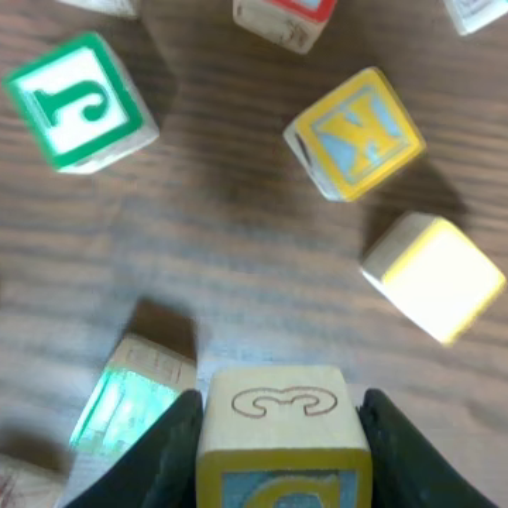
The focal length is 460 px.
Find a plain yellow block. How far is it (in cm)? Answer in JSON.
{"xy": [436, 277], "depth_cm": 14.8}
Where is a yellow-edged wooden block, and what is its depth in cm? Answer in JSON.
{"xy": [282, 438], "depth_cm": 7.4}
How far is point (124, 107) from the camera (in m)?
0.131
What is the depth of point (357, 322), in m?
0.180
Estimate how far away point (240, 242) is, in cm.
17.1
